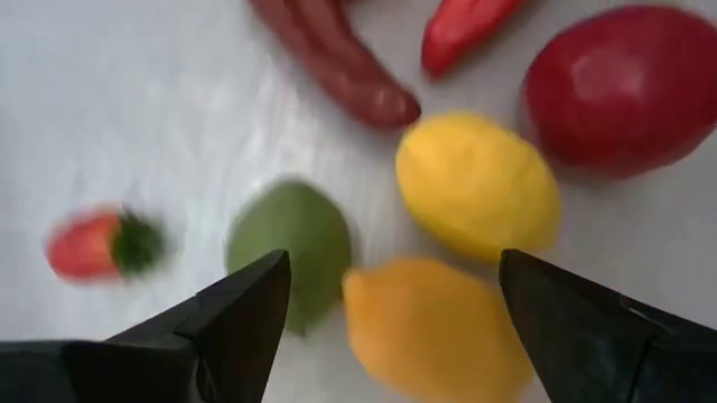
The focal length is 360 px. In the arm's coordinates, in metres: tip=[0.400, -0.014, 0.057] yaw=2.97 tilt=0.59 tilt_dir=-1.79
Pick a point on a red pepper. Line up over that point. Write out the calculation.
Red pepper: at (466, 20)
Where the gripper would land: (388, 272)
Gap right in the picture ≈ 0.038 m
Gap up in the picture ≈ 0.112 m
Picture right, in the arm's axes = (cos(yaw), sin(yaw)) = (cos(2.97), sin(2.97)) = (-0.985, 0.171)
Picture up, in the arm's axes = (-sin(yaw), cos(yaw)) = (-0.171, -0.985)
Move = gap right * picture right + gap up * picture up = 0.038 * (-0.985, 0.171) + 0.112 * (-0.171, -0.985) = (-0.057, -0.104) m
New position = tip + move = (0.400, -0.014) + (-0.057, -0.104) = (0.343, -0.118) m
Distance to move = sqrt((-0.057)^2 + (-0.104)^2) = 0.119 m
Lined up before the move (within 0.02 m)? 0.119 >= 0.02, so no
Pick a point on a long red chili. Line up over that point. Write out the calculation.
Long red chili: at (307, 22)
Where the gripper would land: (388, 272)
Gap right in the picture ≈ -0.033 m
Gap up in the picture ≈ 0.107 m
Picture right, in the arm's axes = (cos(yaw), sin(yaw)) = (cos(2.97), sin(2.97)) = (-0.985, 0.171)
Picture up, in the arm's axes = (-sin(yaw), cos(yaw)) = (-0.171, -0.985)
Move = gap right * picture right + gap up * picture up = -0.033 * (-0.985, 0.171) + 0.107 * (-0.171, -0.985) = (0.014, -0.111) m
New position = tip + move = (0.400, -0.014) + (0.014, -0.111) = (0.414, -0.125) m
Distance to move = sqrt(0.014^2 + (-0.111)^2) = 0.112 m
Lined up before the move (within 0.02 m)? 0.112 >= 0.02, so no
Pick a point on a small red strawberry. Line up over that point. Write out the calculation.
Small red strawberry: at (108, 244)
Where the gripper would land: (388, 272)
Gap right in the picture ≈ -0.110 m
Gap up in the picture ≈ 0.011 m
Picture right, in the arm's axes = (cos(yaw), sin(yaw)) = (cos(2.97), sin(2.97)) = (-0.985, 0.171)
Picture up, in the arm's axes = (-sin(yaw), cos(yaw)) = (-0.171, -0.985)
Move = gap right * picture right + gap up * picture up = -0.110 * (-0.985, 0.171) + 0.011 * (-0.171, -0.985) = (0.106, -0.030) m
New position = tip + move = (0.400, -0.014) + (0.106, -0.030) = (0.506, -0.044) m
Distance to move = sqrt(0.106^2 + (-0.030)^2) = 0.110 m
Lined up before the move (within 0.02 m)? 0.110 >= 0.02, so no
